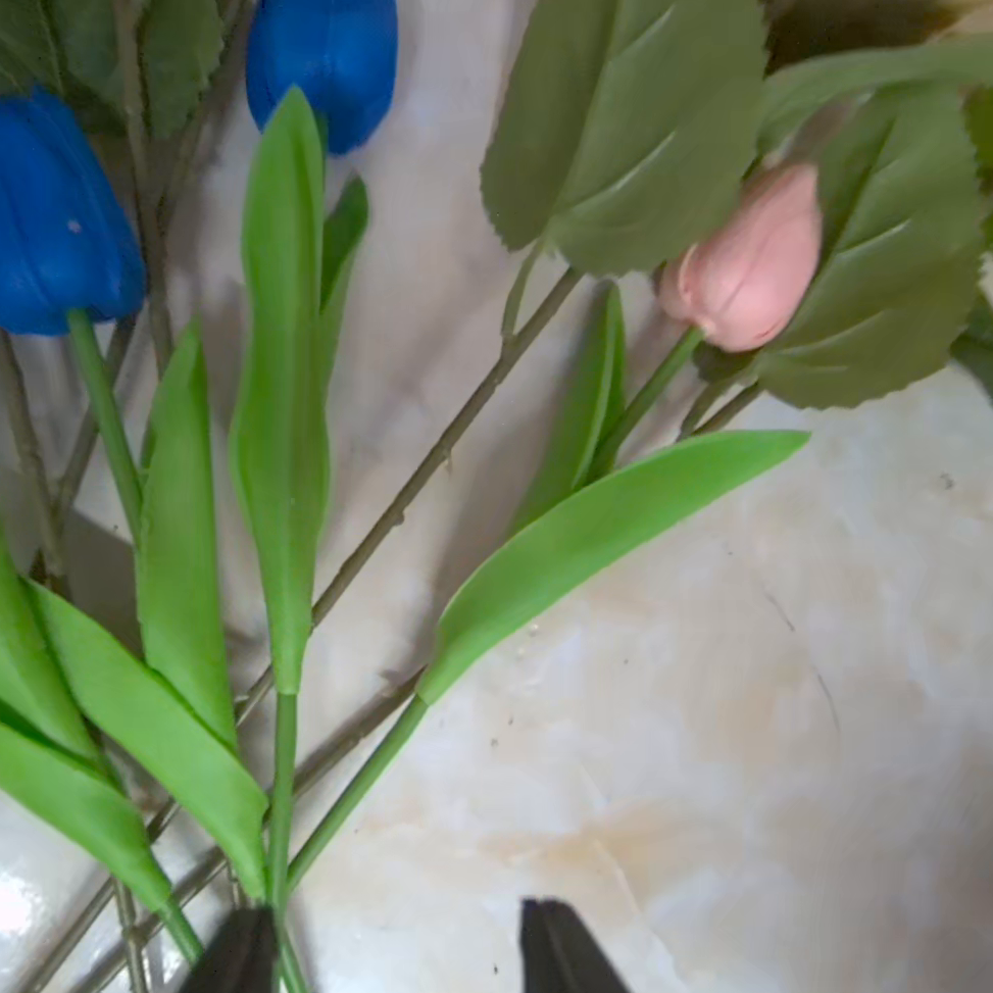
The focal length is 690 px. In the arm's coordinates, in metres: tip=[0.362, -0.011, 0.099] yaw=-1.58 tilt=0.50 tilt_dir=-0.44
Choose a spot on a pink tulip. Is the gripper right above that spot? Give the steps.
Pink tulip: pixel (735, 285)
Where the gripper would land: (320, 745)
Error right in the image ≈ 0.103 m
Error up in the image ≈ 0.112 m
Image right, in the arm's axes = (cos(yaw), sin(yaw)) = (cos(-1.58), sin(-1.58)) = (-0.009, -1.000)
Image up, in the arm's axes = (-sin(yaw), cos(yaw)) = (1.000, -0.009)
Move = error right · image right + error up · image up = 0.103 · (-0.009, -1.000) + 0.112 · (1.000, -0.009) = (0.111, -0.104) m
Target = tip + move = (0.362, -0.011) + (0.111, -0.104) = (0.473, -0.115) m
Length of the move = √(0.111² + (-0.104)²) = 0.152 m
Lined up (within 0.02 m)? 0.152 ≥ 0.02, so no
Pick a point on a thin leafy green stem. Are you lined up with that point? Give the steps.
Thin leafy green stem: pixel (687, 344)
Where the gripper would land: (320, 745)
Error right in the image ≈ 0.099 m
Error up in the image ≈ 0.101 m
Image right, in the arm's axes = (cos(yaw), sin(yaw)) = (cos(-1.58), sin(-1.58)) = (-0.009, -1.000)
Image up, in the arm's axes = (-sin(yaw), cos(yaw)) = (1.000, -0.009)
Move = error right · image right + error up · image up = 0.099 · (-0.009, -1.000) + 0.101 · (1.000, -0.009) = (0.100, -0.100) m
Target = tip + move = (0.362, -0.011) + (0.100, -0.100) = (0.462, -0.111) m
Length of the move = √(0.100² + (-0.100)²) = 0.141 m
Lined up (within 0.02 m)? 0.141 ≥ 0.02, so no
